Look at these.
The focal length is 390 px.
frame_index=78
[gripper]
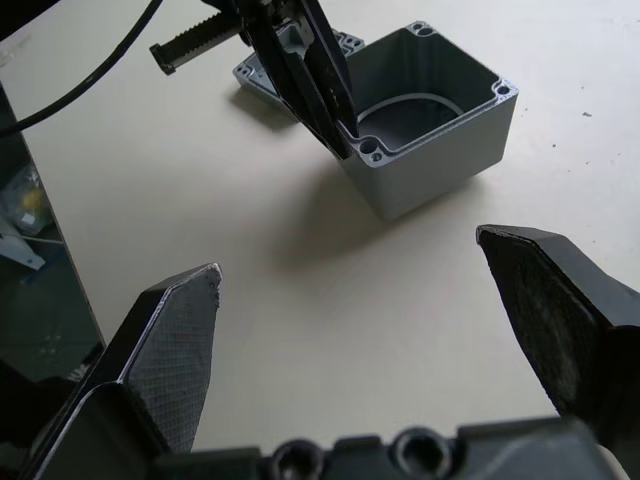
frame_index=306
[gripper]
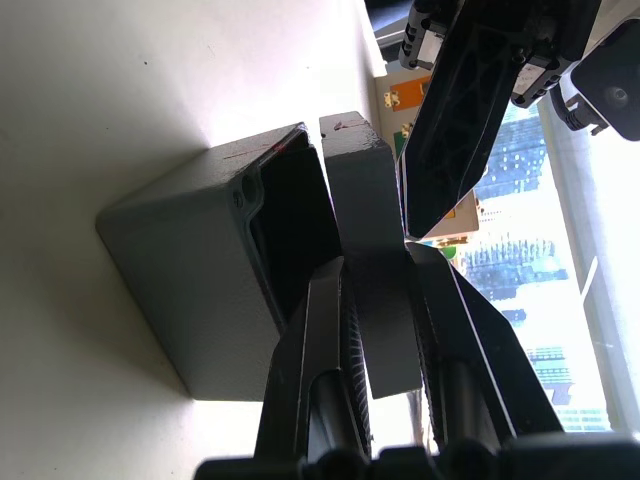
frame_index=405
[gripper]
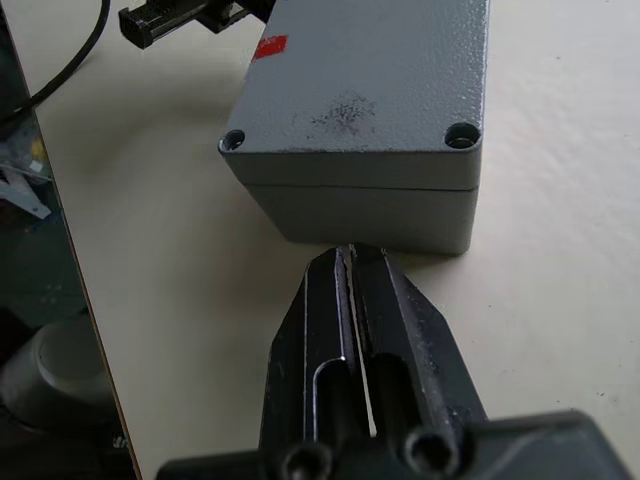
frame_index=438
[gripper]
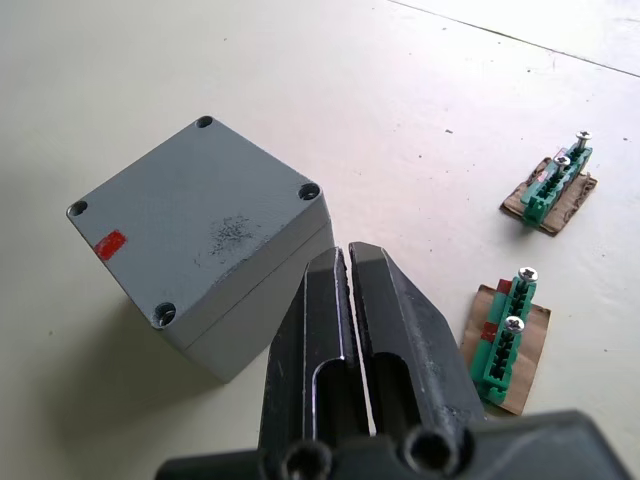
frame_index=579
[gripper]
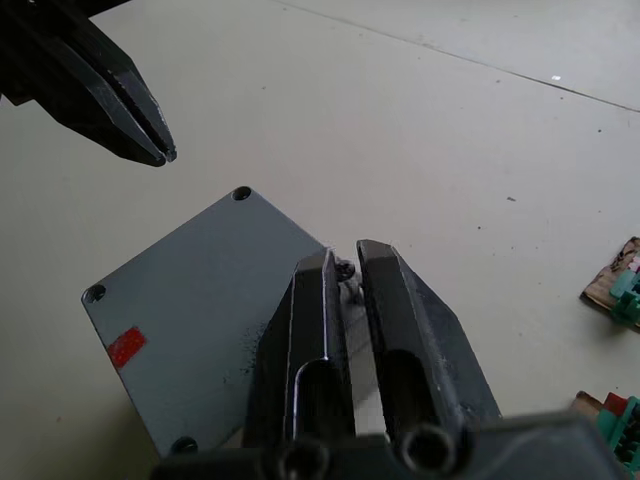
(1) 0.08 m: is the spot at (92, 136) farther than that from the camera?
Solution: Yes.
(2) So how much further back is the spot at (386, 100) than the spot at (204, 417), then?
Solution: 0.174 m.
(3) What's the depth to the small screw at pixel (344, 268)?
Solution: 0.115 m.
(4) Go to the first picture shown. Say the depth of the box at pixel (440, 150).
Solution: 0.182 m.
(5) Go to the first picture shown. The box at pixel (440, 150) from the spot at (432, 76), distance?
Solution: 0.070 m.
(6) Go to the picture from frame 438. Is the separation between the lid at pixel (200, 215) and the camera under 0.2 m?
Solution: Yes.
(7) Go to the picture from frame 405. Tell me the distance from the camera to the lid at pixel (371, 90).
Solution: 0.100 m.
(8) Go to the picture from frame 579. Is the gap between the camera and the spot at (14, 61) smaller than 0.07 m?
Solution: No.
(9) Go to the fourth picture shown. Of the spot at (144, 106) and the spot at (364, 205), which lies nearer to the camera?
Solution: The spot at (364, 205).
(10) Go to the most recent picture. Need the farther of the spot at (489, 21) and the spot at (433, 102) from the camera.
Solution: The spot at (489, 21).
